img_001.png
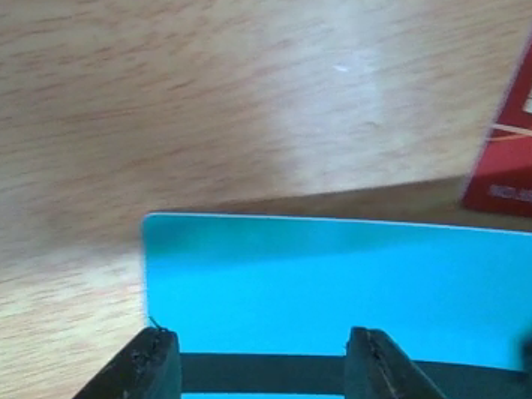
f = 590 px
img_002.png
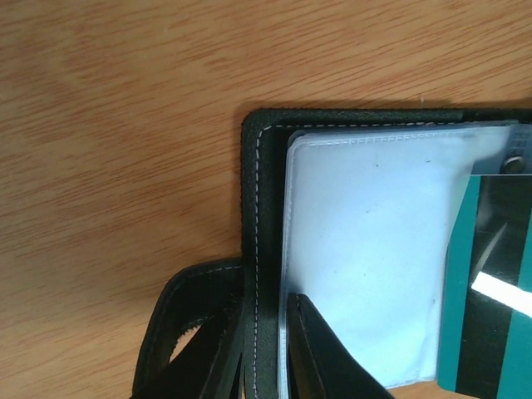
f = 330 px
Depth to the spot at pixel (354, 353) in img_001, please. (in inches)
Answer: roughly 3.7 in
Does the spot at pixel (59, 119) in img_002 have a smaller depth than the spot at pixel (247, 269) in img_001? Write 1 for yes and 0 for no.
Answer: 1
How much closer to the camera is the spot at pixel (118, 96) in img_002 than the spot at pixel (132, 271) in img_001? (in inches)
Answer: 1.9 in
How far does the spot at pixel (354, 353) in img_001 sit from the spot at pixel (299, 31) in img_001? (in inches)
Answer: roughly 2.1 in
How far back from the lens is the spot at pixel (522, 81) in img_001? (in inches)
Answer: roughly 4.4 in
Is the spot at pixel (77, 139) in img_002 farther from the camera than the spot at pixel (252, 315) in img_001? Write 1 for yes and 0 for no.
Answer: 0
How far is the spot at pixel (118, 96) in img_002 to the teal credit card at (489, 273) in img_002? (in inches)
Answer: roughly 4.5 in
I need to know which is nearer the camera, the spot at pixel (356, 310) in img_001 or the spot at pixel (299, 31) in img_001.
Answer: the spot at pixel (299, 31) in img_001
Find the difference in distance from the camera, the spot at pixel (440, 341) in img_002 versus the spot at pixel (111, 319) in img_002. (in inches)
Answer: roughly 0.8 in
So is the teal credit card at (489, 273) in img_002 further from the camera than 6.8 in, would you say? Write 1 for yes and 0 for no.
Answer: 0
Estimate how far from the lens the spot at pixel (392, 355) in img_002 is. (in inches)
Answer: roughly 4.5 in
